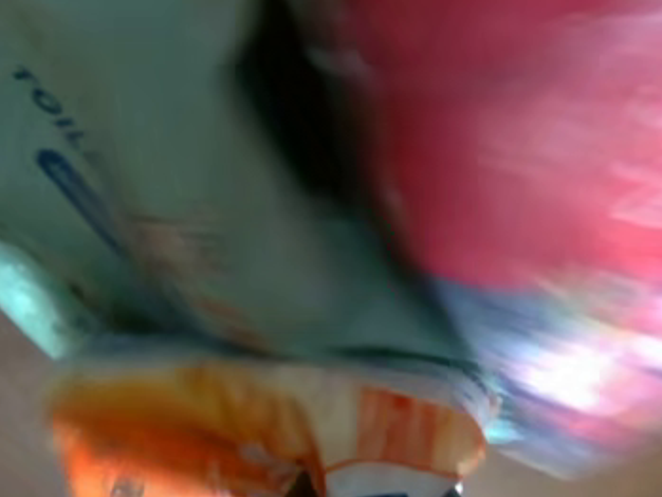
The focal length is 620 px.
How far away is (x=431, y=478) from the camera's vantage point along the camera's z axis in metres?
0.078

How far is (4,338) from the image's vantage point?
0.417 feet

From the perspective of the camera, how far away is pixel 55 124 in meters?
0.103

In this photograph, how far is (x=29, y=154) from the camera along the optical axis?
10.6 cm

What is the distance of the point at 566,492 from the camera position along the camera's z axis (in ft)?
0.653
